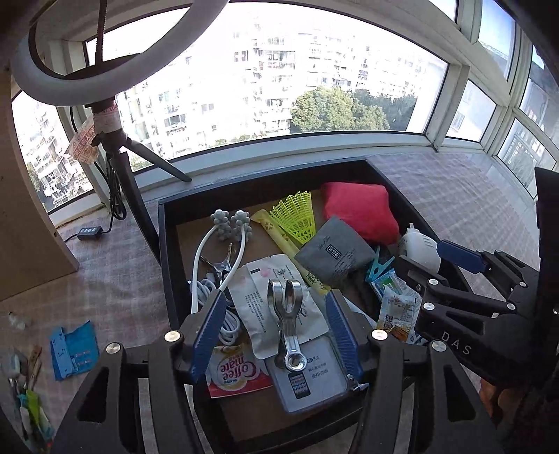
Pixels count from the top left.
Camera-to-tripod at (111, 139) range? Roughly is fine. 17 cm.
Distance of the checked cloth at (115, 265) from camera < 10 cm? No.
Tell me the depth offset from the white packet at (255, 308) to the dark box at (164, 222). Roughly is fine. 5 cm.
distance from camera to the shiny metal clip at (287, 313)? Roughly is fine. 17 cm.
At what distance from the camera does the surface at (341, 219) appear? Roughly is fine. 25 cm.
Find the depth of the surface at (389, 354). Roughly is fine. 6 cm.
